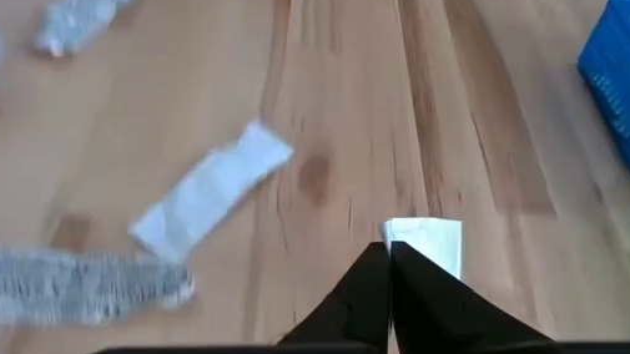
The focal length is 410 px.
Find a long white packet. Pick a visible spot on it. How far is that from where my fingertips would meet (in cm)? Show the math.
Where the fingertips would meet: pixel (394, 255), depth ≈ 10.9 cm
Long white packet: pixel (179, 220), depth ≈ 18.8 cm
Forward = object depth − fingertip depth = 18.8 − 10.9 = 7.9 cm
Right of the fingertips ≈ -9.2 cm
Down from the fingertips ≈ -0.3 cm
Straight-line distance = √(forward² + right² + down²) = √(7.9² + (-9.2)² + (-0.3)²) = 12.1 cm
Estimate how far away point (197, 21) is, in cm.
26.6
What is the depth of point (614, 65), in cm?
31.1
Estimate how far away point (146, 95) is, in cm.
22.3
